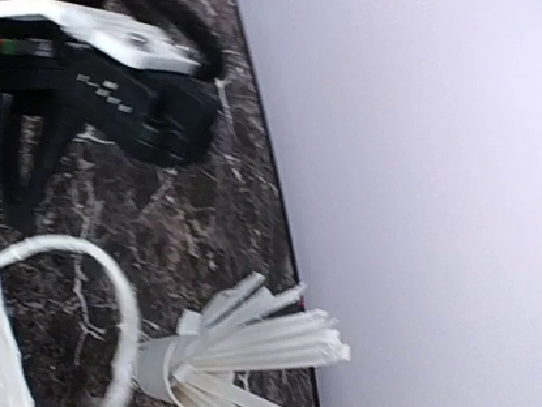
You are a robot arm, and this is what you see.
### What is the distance between the camera and the surface at (284,55)?
a) 42.1 centimetres
b) 79.2 centimetres
b

### From this vantage point, how far off is the surface at (429,28)?
a) 209.8 centimetres
b) 139.4 centimetres
c) 61.5 centimetres
d) 92.6 centimetres
c

### The surface at (73,313) — depth?
a) 26.8 centimetres
b) 44.7 centimetres
c) 16.1 centimetres
d) 9.6 centimetres
b

### Is the surface at (261,137) nearer the camera than the surface at (141,119), or is it the reverse?
a) the surface at (141,119)
b) the surface at (261,137)
a

### what's the real distance the surface at (284,55) to the surface at (429,28)
a) 46.6 centimetres
b) 27.8 centimetres
b

### Work out how far the surface at (430,26) is from the camera's viewpoint.
a) 116.1 centimetres
b) 61.2 centimetres
c) 220.2 centimetres
b

